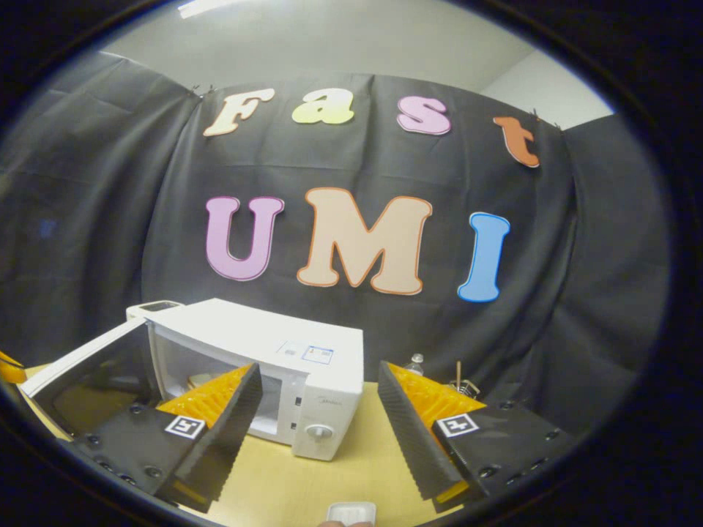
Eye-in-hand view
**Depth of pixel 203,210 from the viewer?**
27.4 inches

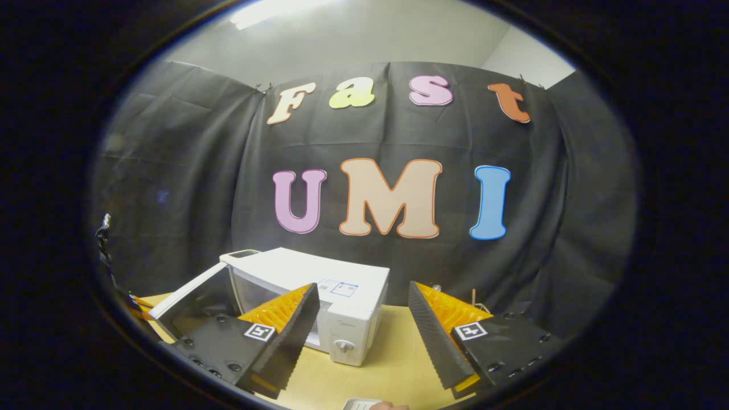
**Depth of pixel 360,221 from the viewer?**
26.3 inches

